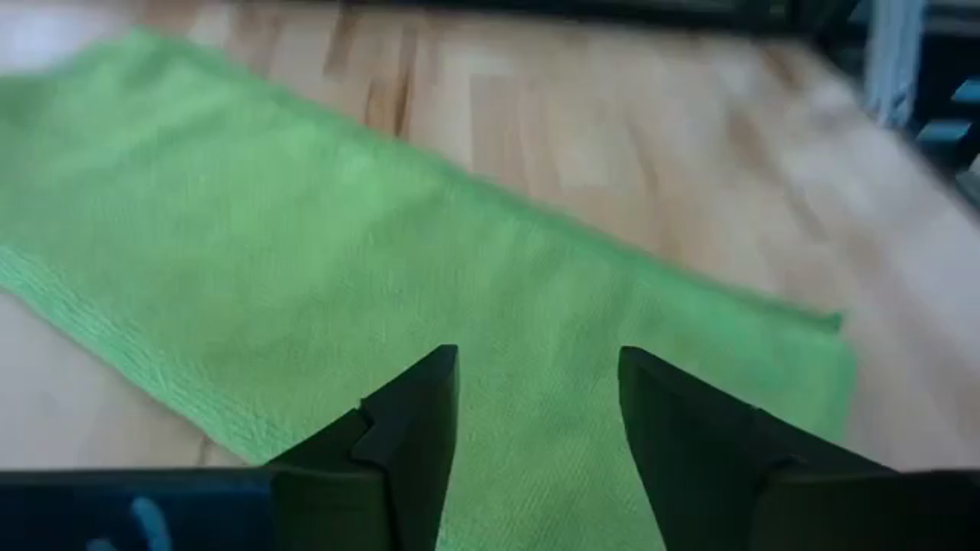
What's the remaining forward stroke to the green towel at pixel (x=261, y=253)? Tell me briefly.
Roughly 9.6 centimeters.
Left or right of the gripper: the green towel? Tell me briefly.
The green towel? left.
